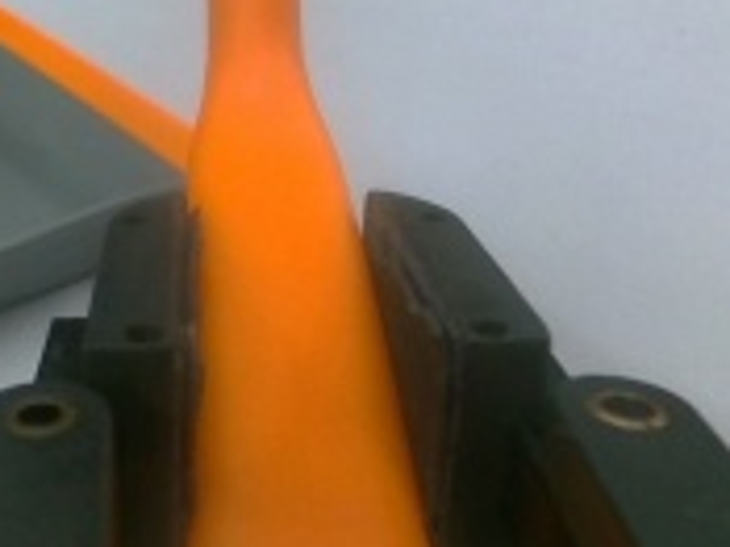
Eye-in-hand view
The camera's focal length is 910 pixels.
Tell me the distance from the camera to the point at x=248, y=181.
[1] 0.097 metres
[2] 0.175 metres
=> 1
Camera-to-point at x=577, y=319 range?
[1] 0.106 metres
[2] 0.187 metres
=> 2
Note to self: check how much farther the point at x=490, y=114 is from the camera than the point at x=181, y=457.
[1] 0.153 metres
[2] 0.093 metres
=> 1
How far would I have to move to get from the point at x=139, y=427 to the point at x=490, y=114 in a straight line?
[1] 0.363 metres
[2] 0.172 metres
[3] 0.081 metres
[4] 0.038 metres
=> 2
